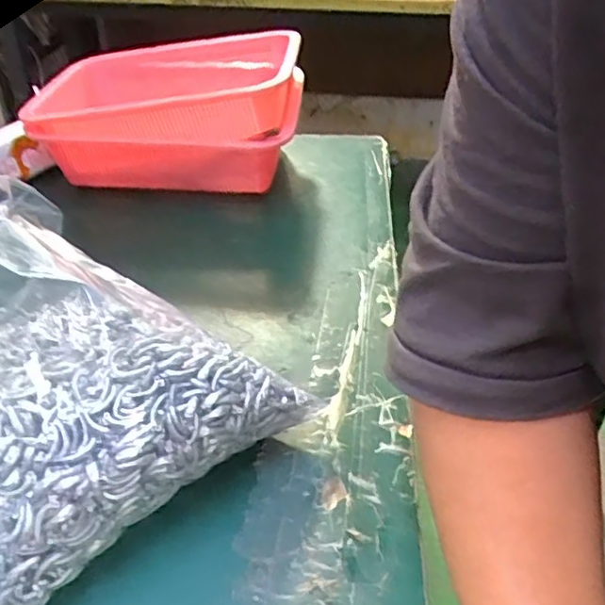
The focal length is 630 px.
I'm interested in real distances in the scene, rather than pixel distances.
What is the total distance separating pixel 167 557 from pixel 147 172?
388 millimetres

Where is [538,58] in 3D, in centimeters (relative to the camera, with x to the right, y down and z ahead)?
(7.5, -7.7, 19.8)

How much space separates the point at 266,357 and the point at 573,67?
12.02 inches

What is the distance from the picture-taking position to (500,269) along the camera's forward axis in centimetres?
25.1

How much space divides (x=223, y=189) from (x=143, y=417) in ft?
1.206

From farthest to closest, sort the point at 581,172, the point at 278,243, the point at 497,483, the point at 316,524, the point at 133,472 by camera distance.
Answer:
the point at 278,243 > the point at 316,524 > the point at 133,472 > the point at 497,483 > the point at 581,172

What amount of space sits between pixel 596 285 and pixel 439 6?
1346mm

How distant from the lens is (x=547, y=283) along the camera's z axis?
0.243 meters

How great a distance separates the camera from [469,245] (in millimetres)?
257

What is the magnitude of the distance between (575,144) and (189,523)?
272mm

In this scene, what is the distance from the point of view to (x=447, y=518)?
0.938 feet

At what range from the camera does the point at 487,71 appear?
0.218m

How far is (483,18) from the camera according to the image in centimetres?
21.1

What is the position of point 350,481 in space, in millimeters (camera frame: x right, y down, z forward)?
(28, 105, 366)

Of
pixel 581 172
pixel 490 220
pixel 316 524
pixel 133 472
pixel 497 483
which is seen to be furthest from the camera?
pixel 316 524

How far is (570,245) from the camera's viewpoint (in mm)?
230

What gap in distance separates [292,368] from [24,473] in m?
0.199

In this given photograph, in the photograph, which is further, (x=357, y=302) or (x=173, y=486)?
(x=357, y=302)

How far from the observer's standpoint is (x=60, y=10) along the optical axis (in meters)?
1.226

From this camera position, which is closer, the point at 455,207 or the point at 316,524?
the point at 455,207

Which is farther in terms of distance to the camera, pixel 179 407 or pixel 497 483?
pixel 179 407

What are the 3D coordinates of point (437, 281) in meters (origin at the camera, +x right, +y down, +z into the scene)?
(0.059, -0.009, 0.275)

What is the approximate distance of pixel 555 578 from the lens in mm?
258
